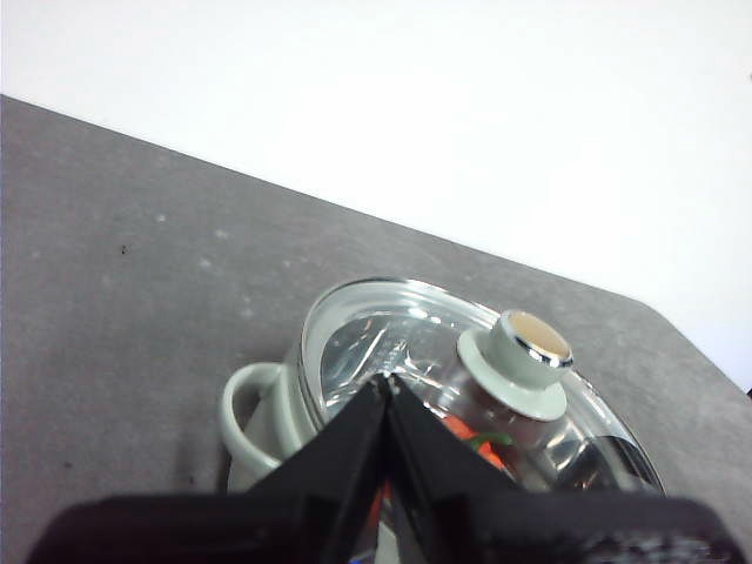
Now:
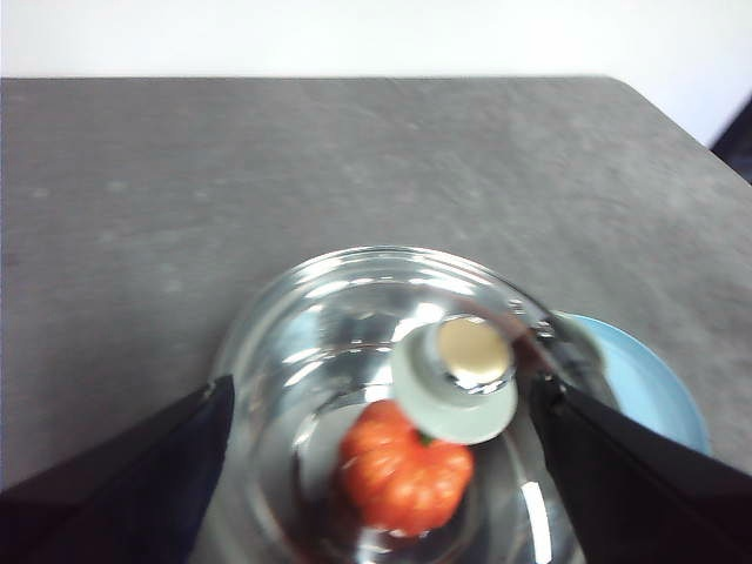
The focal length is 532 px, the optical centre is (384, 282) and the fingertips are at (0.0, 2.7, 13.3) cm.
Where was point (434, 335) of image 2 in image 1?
[506, 316]
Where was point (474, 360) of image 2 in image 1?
[539, 340]
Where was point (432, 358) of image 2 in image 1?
[507, 329]
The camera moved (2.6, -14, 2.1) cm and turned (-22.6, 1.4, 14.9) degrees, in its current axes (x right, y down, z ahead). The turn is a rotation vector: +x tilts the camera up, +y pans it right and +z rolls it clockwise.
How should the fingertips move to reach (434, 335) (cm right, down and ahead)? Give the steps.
In image 1: (506, 316)
Lens distortion: small
Without the rotation = (506, 316) rotated by (22.6, -1.4, -14.9) degrees = (476, 68)
Disparity in y = 68 − 335 = -267 px
Pixels from centre = 68 − 282 = -214 px
Depth = (focal length × move down − pixels from centre × move ahead) / disparity = (532 × (-14) − (-214) × 2.1) / (-267) = (-7448 − (-449.4)) / (-267) = -6998.6 / (-267) = 26.2 cm
Right of the camera = (x − centre x) × depth / focal length = (434 − 384) × 26.2 / 532 = 2.5 cm
Down from the camera = (y − centre y) × depth / focal length = (335 − 282) × 26.2 / 532 = 2.6 cm
From the fingertips = (right, down, depth) − fingertips = (2.5, 2.6, 26.2) − (0.0, 2.7, 13.3) = (2.5, -0.1, 12.9) cm
If I closed now, would that point be between the fingertips? no
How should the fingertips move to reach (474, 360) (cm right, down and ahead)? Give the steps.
In image 1: (539, 340)
Lens distortion: small
Without the rotation = (539, 340) rotated by (22.6, -1.4, -14.9) degrees = (514, 85)
Disparity in y = 85 − 360 = -275 px
Pixels from centre = 85 − 282 = -197 px
Depth = (focal length × move down − pixels from centre × move ahead) / disparity = (532 × (-14) − (-197) × 2.1) / (-275) = (-7448 − (-413.7)) / (-275) = -7034.3 / (-275) = 25.6 cm
Right of the camera = (x − centre x) × depth / focal length = (474 − 384) × 25.6 / 532 = 4.3 cm
Down from the camera = (y − centre y) × depth / focal length = (360 − 282) × 25.6 / 532 = 3.8 cm
From the fingertips = (right, down, depth) − fingertips = (4.3, 3.8, 25.6) − (0.0, 2.7, 13.3) = (4.3, 1.1, 12.3) cm
If I closed now, would that point be between the fingertips? no
